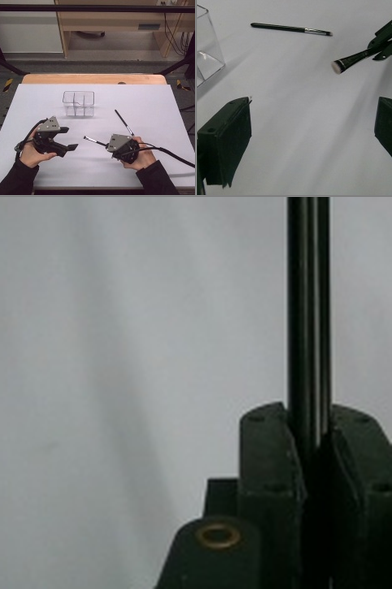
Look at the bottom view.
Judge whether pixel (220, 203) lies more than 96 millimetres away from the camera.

yes

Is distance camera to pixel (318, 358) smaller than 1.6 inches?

no

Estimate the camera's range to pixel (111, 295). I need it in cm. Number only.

19.7

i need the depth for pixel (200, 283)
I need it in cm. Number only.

20.7

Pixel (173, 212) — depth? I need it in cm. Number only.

21.8

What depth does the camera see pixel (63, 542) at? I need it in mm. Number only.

161

